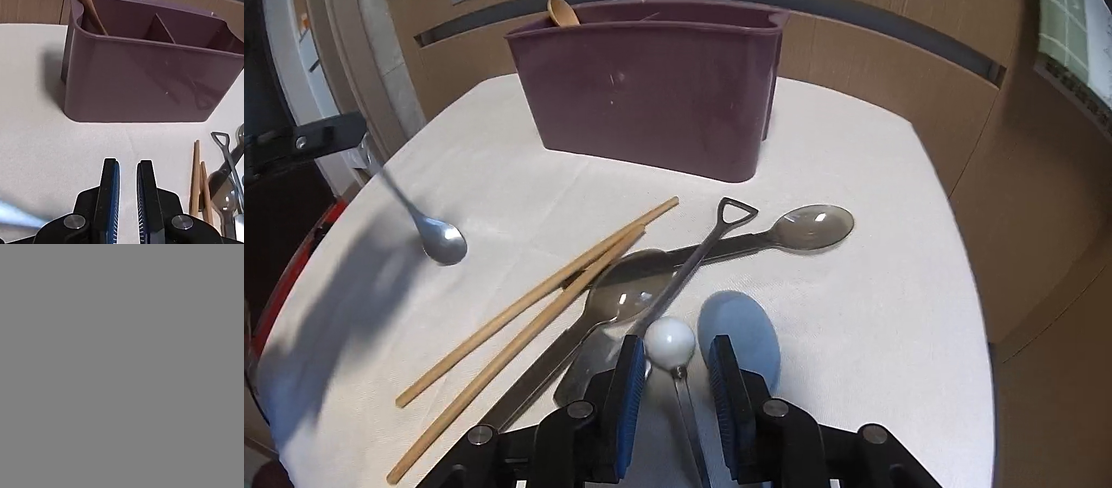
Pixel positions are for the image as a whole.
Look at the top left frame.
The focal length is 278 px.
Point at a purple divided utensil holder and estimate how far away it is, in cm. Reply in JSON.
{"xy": [148, 69], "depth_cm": 24.7}
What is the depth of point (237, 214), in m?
0.241
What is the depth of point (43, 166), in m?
0.230
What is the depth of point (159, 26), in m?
0.287
